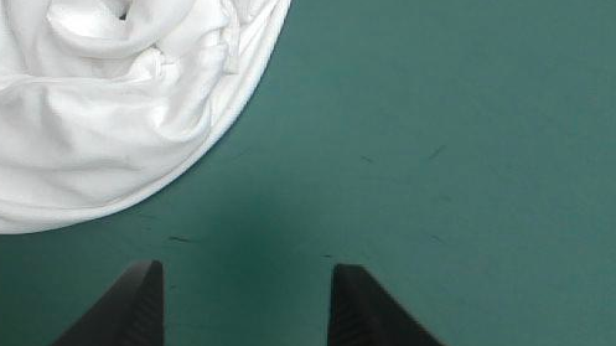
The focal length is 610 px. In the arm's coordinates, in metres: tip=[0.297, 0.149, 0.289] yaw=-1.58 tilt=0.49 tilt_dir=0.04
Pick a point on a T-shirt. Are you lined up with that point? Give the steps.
T-shirt: at (67, 50)
Going straight down, the gripper lands at: (249, 253)
Offset right in the image ~ -0.090 m
Offset up in the image ~ 0.098 m
Image right, in the arm's axes = (cos(yaw), sin(yaw)) = (cos(-1.58), sin(-1.58)) = (-0.009, -1.000)
Image up, in the arm's axes = (-sin(yaw), cos(yaw)) = (1.000, -0.009)
Move = offset right * image right + offset up * image up = -0.090 * (-0.009, -1.000) + 0.098 * (1.000, -0.009) = (0.099, 0.089) m
Goal = tip + move = (0.297, 0.149) + (0.099, 0.089) = (0.396, 0.238) m
Length of the move = sqrt(0.099**2 + 0.089**2) = 0.133 m
Lined up (within 0.02 m)? 0.133 >= 0.02, so no
